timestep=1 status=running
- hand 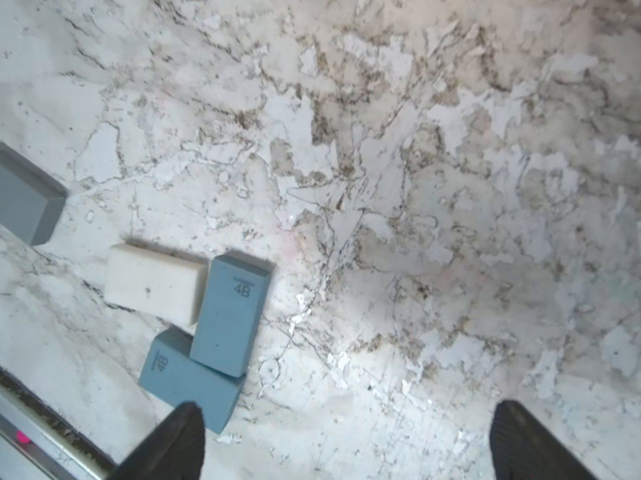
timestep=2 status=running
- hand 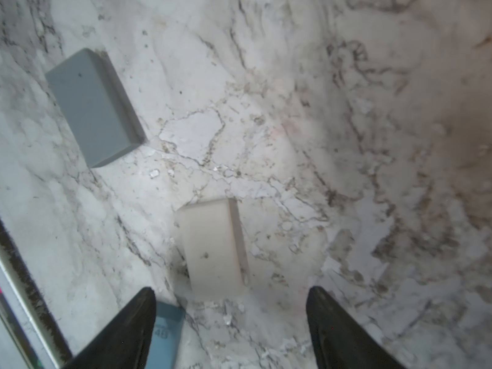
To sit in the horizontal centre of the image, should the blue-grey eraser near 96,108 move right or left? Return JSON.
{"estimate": "right"}
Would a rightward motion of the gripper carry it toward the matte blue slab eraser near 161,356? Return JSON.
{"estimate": false}
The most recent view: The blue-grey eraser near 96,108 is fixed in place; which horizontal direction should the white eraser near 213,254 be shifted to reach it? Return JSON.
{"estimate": "left"}
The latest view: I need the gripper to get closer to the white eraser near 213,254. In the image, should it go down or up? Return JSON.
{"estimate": "up"}
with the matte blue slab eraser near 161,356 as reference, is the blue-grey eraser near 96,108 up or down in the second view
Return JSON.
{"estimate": "up"}
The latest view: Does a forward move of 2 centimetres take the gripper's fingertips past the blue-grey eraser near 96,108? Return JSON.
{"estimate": false}
